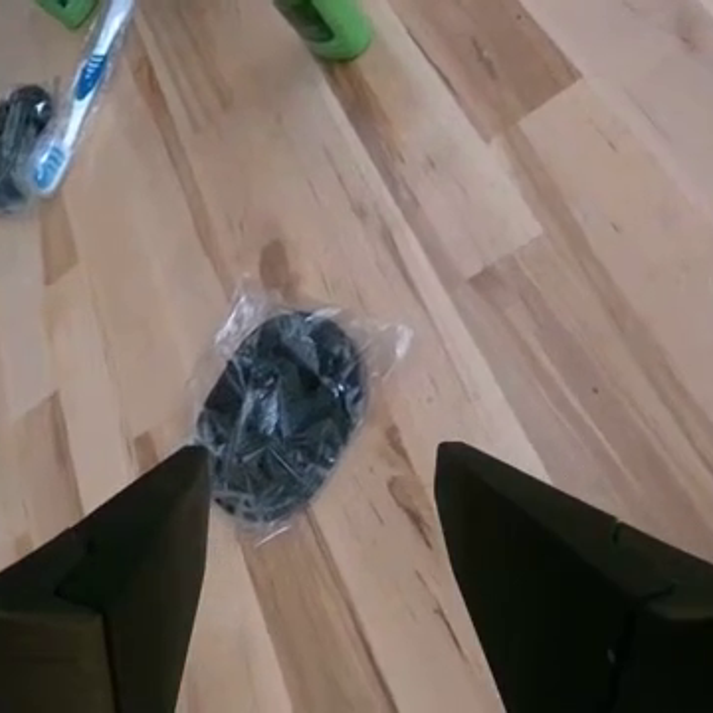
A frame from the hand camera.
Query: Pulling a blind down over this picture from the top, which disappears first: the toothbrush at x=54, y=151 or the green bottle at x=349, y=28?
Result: The green bottle.
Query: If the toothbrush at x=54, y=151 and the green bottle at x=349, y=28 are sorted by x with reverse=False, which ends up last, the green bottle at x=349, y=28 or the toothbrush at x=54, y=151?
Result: The green bottle.
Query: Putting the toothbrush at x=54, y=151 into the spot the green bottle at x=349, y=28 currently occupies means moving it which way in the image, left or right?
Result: Right.
